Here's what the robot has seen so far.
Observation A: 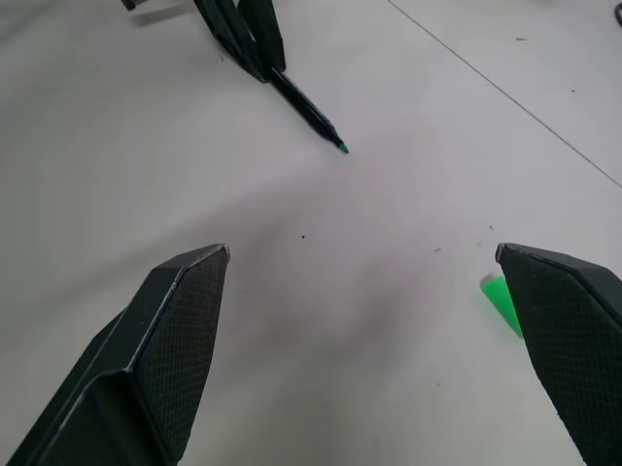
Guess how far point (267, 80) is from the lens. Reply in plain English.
Close to 10.3 inches.
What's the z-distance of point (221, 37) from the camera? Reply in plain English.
I'd say 10.4 inches.
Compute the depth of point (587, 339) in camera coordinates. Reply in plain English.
The camera is 2.7 inches from point (587, 339).
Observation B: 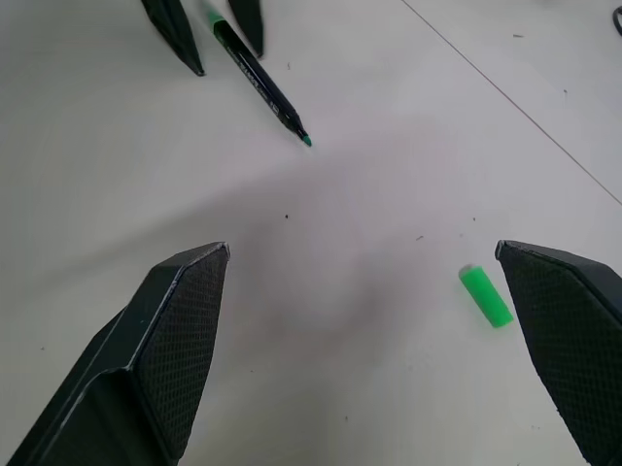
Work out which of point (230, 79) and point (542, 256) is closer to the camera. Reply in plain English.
Point (542, 256).
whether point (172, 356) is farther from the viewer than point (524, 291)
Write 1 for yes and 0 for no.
0
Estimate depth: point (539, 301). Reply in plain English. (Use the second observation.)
It's 3.3 inches away.
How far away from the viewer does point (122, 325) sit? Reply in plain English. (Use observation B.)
Roughly 2.5 inches.
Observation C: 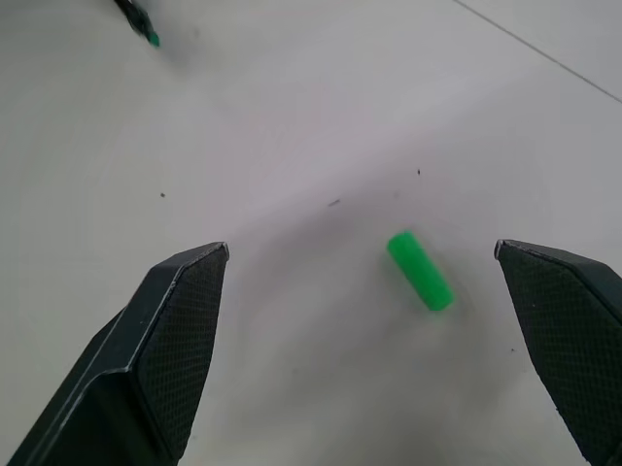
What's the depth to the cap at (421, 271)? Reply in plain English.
Roughly 5.9 inches.
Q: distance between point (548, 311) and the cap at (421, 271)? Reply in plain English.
roughly 2.8 inches
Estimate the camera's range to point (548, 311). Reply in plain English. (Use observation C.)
Depth: 3.1 inches.
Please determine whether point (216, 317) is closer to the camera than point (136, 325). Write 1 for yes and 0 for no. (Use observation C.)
0
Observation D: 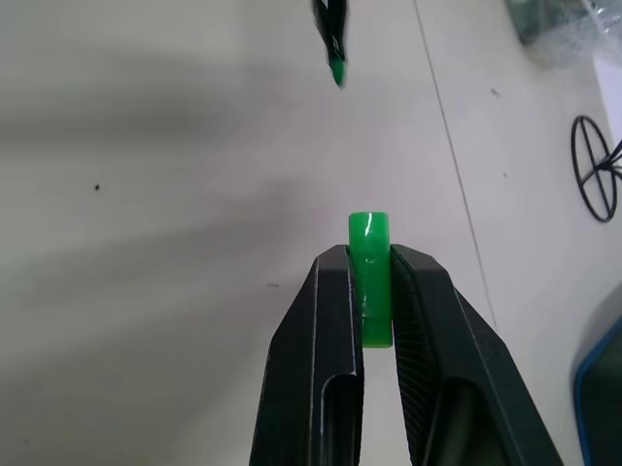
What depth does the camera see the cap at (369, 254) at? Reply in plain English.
It's 3.7 inches away.
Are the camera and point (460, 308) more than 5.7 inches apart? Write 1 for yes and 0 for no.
0
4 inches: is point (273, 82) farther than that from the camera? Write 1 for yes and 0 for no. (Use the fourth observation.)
1
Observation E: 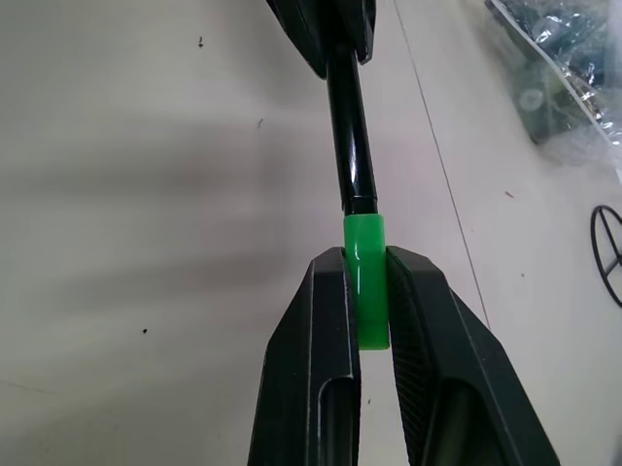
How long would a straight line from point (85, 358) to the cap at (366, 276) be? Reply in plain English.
It's about 4.4 inches.
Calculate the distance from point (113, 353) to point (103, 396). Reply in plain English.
They're about 0.6 inches apart.
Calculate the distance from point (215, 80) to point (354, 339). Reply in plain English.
It comes to 7.2 inches.
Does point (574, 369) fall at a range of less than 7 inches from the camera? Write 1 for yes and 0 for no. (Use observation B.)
1
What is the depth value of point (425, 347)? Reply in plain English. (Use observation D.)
About 2.5 inches from the camera.
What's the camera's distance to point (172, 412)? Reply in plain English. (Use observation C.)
Point (172, 412) sits about 2.6 inches away.
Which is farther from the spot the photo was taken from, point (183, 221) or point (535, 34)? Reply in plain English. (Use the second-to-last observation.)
That would be point (535, 34).
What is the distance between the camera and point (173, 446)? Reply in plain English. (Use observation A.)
2.6 inches or so.
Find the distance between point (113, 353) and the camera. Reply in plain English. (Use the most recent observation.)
Close to 5.7 inches.
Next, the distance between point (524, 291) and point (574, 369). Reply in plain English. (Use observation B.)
Around 0.9 inches, point to point.
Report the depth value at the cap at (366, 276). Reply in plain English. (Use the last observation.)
Roughly 3.7 inches.
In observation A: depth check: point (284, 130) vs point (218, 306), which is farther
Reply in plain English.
Probably point (284, 130).
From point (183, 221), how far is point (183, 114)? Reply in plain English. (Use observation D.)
That's roughly 1.8 inches.
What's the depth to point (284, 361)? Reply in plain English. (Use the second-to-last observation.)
2.4 inches.
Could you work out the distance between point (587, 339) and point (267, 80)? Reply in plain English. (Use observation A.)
approx 9.6 inches
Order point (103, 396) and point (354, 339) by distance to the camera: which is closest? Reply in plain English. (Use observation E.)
Closer: point (354, 339)
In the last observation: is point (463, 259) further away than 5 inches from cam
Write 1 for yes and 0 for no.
1
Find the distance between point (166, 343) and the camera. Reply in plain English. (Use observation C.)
2.5 inches, roughly.
